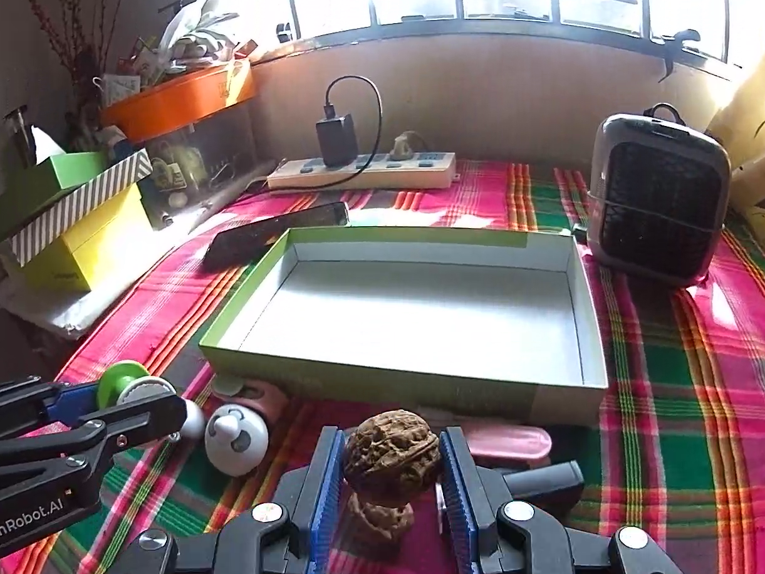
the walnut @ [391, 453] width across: 1.1 in.
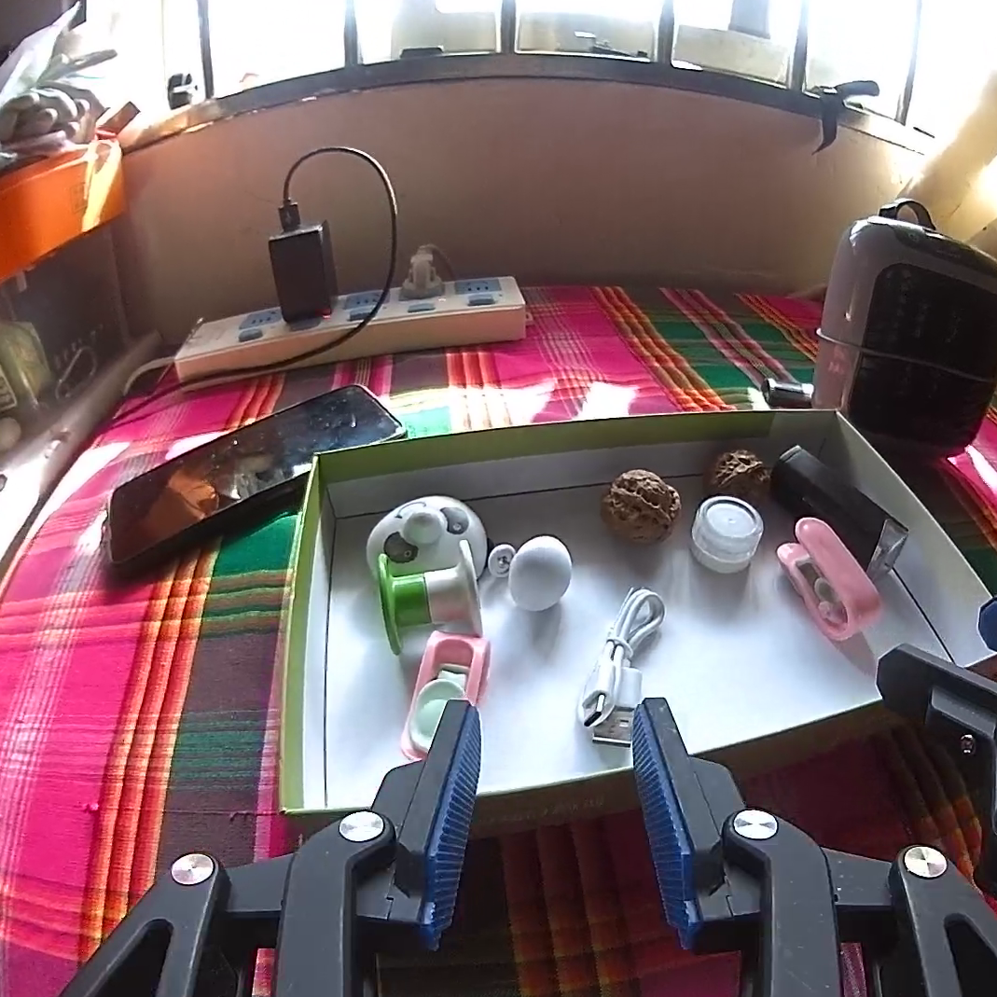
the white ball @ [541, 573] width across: 0.8 in.
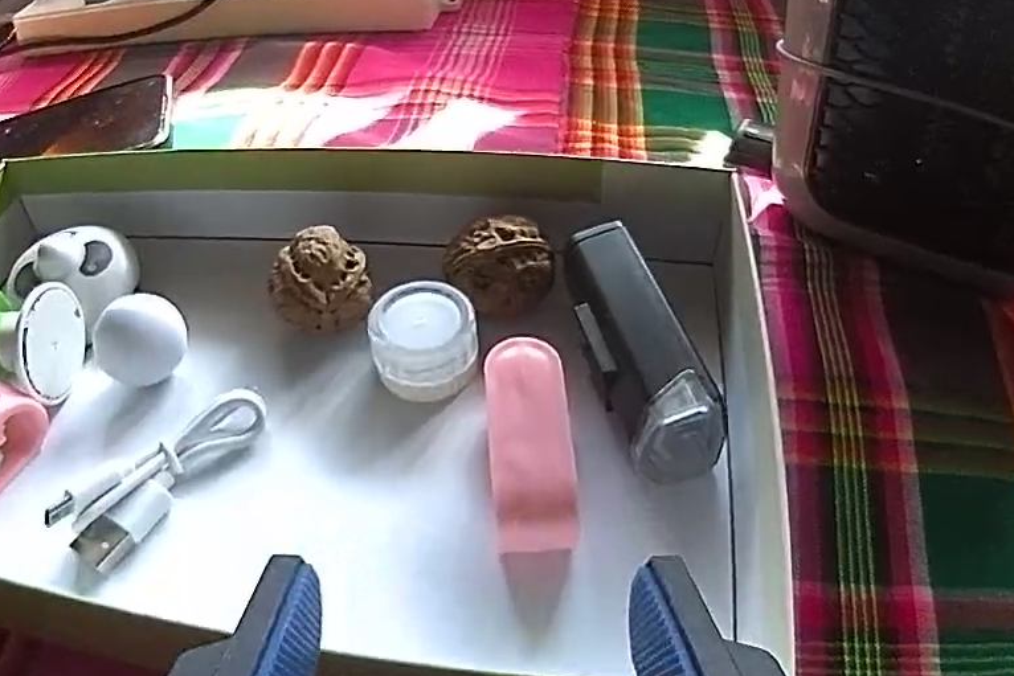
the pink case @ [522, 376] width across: 0.7 in.
